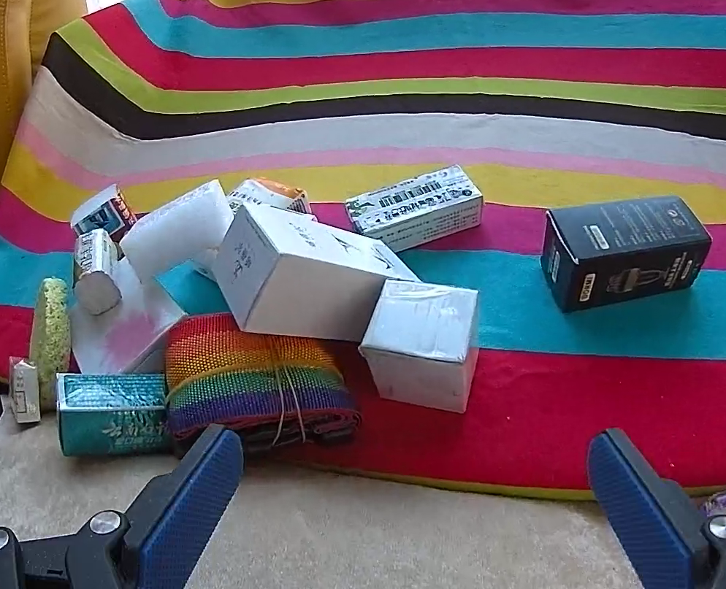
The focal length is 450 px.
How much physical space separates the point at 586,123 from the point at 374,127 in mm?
178

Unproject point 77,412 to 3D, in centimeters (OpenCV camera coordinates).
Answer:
(-11.5, 4.5, 14.9)

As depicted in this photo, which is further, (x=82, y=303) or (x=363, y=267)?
(x=82, y=303)

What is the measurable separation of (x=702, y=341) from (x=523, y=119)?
0.233 metres

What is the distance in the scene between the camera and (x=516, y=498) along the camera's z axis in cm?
16.1

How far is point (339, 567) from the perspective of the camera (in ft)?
0.388

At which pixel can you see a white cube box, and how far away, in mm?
[421,348], 159 mm

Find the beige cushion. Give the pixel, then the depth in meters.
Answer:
(391, 585), 0.112 meters

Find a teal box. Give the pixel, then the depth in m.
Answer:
[111,410], 0.158 m

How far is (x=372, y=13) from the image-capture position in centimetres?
48.5

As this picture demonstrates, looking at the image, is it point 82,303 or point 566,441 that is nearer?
point 566,441

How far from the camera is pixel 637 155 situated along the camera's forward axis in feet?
0.927

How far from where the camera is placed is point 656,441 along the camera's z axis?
0.507 feet

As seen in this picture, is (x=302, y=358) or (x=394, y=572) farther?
(x=302, y=358)

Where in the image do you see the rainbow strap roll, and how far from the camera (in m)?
(257, 374), 0.166 m

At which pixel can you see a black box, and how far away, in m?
(624, 250), 0.177 m

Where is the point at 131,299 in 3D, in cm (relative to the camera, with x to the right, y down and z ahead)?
(-12.7, 0.2, 22.3)

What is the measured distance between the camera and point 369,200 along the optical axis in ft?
0.818

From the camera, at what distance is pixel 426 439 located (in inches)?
7.13

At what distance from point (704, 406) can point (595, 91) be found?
12.63 inches

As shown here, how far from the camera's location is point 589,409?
172 mm

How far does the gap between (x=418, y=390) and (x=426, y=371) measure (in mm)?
18
